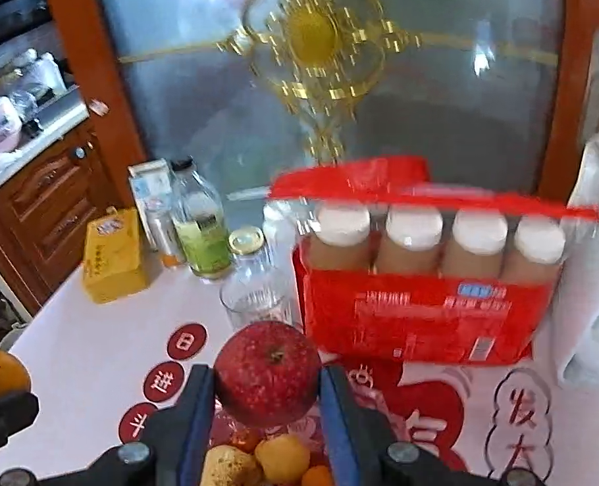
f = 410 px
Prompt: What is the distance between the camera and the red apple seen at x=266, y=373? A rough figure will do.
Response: Maybe 4 inches.

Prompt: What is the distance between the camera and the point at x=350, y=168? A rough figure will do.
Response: Maybe 14 inches.

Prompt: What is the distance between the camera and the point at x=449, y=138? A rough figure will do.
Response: Maybe 18 inches.

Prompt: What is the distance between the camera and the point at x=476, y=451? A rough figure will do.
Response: Maybe 14 inches.

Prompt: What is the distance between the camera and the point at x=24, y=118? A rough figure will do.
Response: Maybe 46 inches.

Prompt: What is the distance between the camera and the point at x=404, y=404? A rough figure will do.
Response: Maybe 16 inches.

